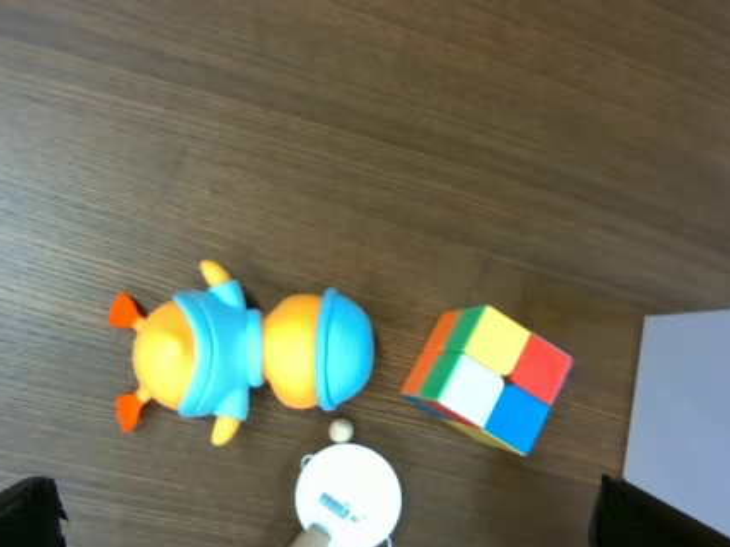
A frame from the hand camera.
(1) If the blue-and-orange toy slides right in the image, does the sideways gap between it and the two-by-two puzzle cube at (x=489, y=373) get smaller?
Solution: yes
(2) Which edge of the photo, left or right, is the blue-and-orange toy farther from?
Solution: right
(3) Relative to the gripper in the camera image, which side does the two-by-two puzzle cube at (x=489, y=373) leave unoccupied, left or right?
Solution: left
